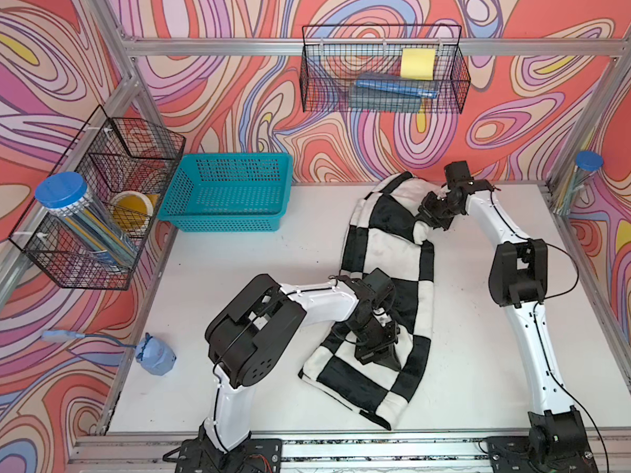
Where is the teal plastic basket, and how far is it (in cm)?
(208, 193), 120.2 cm
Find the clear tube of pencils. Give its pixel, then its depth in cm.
(587, 163), 102.0 cm
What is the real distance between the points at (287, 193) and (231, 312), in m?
0.575
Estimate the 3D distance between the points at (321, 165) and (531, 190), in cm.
67.0
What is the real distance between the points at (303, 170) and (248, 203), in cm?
20.0
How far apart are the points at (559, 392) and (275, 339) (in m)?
0.522
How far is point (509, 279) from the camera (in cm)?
72.5
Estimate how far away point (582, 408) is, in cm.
68.7
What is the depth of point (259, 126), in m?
1.107
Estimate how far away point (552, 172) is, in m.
1.242
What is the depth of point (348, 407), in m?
0.804
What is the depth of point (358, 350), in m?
0.820
